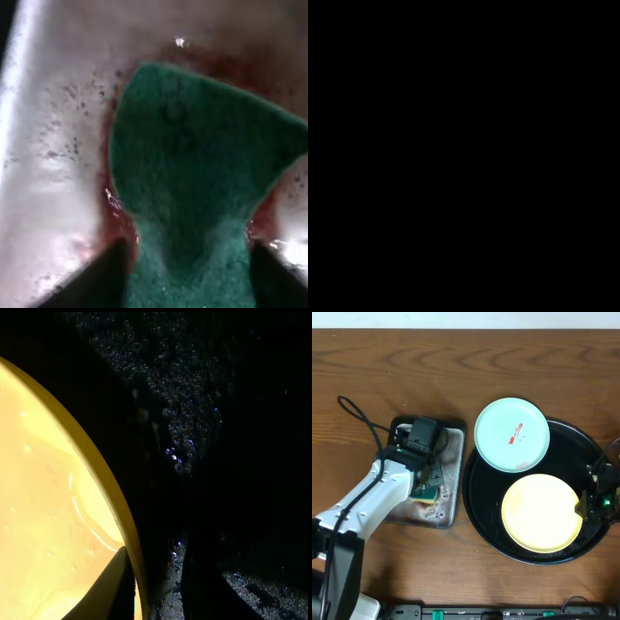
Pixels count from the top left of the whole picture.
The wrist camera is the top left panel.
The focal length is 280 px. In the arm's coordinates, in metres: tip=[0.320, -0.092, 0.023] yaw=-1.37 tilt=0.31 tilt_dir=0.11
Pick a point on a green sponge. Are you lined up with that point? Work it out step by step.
Green sponge: pixel (196, 171)
Where the gripper would land: (186, 253)
Error right in the image ≈ 0.003 m
Error up in the image ≈ 0.029 m
Image right, in the arm's axes = (cos(yaw), sin(yaw)) = (cos(-1.37), sin(-1.37)) = (0.199, -0.980)
Image up, in the arm's axes = (-sin(yaw), cos(yaw)) = (0.980, 0.199)
Move = error right * image right + error up * image up = 0.003 * (0.199, -0.980) + 0.029 * (0.980, 0.199) = (0.029, 0.003) m
Target = tip + move = (0.320, -0.092) + (0.029, 0.003) = (0.349, -0.089) m
Length of the move = sqrt(0.029^2 + 0.003^2) = 0.029 m
Lined up (within 0.02 m)? 0.029 >= 0.02, so no
